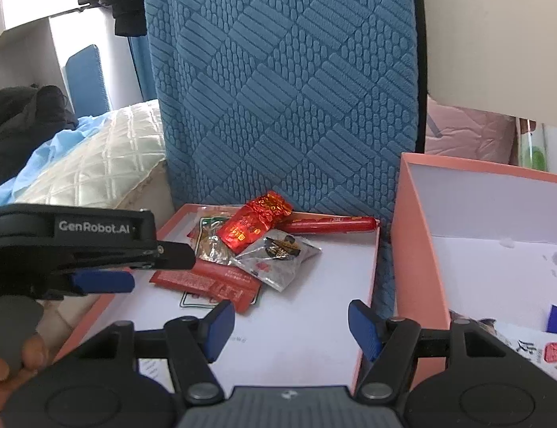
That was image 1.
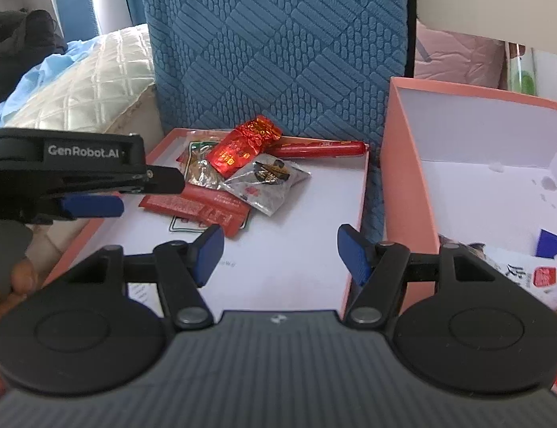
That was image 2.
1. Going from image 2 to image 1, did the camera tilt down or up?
up
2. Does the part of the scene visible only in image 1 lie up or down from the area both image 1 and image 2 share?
up
